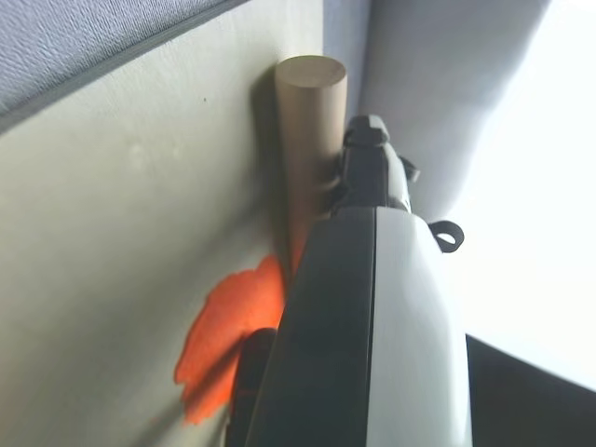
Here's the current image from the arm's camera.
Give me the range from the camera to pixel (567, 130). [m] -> About 0.22m.
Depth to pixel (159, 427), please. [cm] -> About 13cm.
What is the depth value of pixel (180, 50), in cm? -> About 7cm.
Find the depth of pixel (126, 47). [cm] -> About 7cm.
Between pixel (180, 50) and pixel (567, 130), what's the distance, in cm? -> About 27cm.
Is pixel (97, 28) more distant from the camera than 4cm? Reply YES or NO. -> YES.
